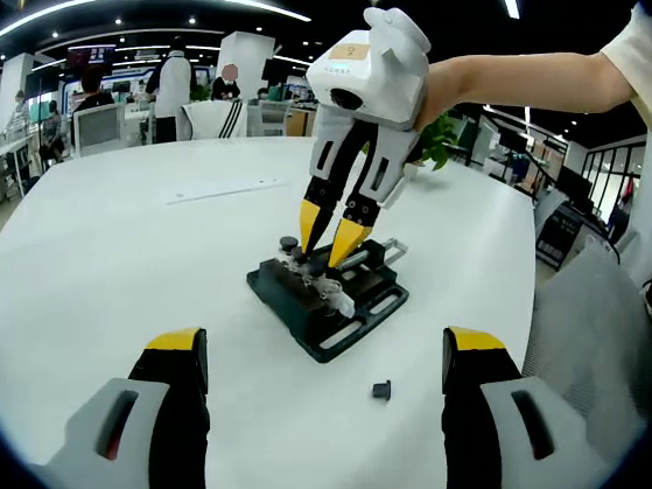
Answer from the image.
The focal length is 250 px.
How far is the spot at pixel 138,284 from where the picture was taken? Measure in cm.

22.7cm

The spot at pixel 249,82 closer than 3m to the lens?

no

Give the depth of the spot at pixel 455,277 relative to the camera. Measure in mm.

355mm

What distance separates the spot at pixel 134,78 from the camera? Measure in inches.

115.2in

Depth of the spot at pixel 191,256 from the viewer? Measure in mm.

295mm

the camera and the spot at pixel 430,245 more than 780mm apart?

no

